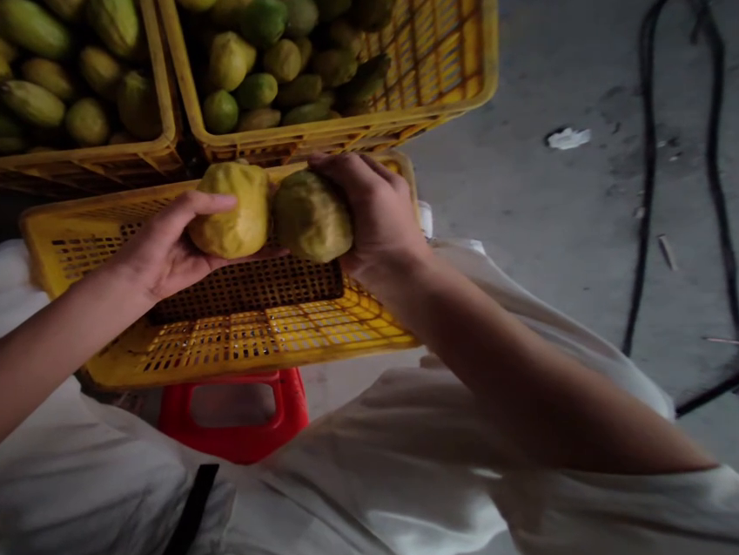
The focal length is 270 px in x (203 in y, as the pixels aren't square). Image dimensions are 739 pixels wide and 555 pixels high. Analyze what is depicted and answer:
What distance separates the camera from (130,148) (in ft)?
0.742

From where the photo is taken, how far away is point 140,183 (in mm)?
366

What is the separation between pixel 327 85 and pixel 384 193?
450 mm

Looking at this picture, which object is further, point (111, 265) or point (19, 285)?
point (19, 285)

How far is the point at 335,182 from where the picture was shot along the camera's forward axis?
17.2cm

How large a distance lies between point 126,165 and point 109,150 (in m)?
0.101

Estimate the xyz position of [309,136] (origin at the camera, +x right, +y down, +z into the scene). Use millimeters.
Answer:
(-63, -224, 323)

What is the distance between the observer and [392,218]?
0.176 meters

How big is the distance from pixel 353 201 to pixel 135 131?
0.344 m

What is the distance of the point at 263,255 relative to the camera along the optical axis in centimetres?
21.4

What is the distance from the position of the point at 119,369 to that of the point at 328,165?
0.466 m

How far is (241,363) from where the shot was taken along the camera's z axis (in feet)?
1.200

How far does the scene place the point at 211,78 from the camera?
326mm

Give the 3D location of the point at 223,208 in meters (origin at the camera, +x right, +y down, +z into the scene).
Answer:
(-0.079, -0.055, 0.142)

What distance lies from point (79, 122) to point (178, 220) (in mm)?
354

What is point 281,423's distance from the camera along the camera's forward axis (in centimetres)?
46.4

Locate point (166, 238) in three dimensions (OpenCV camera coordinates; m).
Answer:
(-0.114, -0.031, 0.132)

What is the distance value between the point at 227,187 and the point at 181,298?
0.484 metres

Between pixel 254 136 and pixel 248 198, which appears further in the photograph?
pixel 254 136

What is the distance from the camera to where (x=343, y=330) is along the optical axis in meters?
0.489
